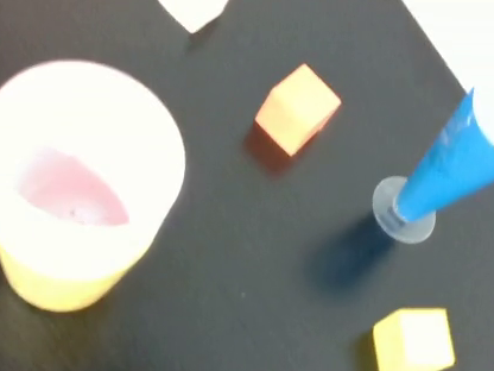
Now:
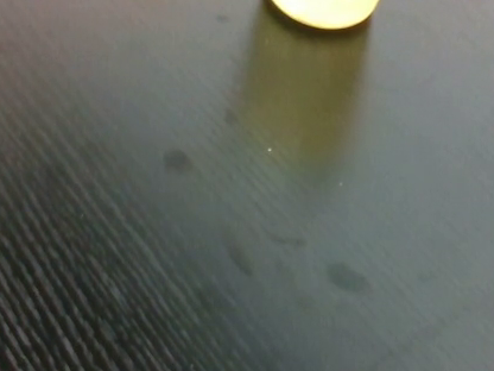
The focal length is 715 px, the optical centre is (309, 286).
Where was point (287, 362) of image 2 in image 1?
out of view
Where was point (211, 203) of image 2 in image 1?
out of view
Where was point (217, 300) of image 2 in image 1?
out of view
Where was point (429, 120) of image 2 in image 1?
out of view
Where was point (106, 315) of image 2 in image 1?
out of view
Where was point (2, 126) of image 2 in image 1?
out of view
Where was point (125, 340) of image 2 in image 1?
out of view
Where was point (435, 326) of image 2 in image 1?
out of view
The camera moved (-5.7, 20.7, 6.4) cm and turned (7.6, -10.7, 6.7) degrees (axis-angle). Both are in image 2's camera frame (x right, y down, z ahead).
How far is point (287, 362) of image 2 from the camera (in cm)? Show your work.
Match in image 1: out of view, so can't triangulate
Depth: about 26.7 cm
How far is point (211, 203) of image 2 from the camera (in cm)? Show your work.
Match in image 1: out of view, so can't triangulate
Depth: about 29.4 cm
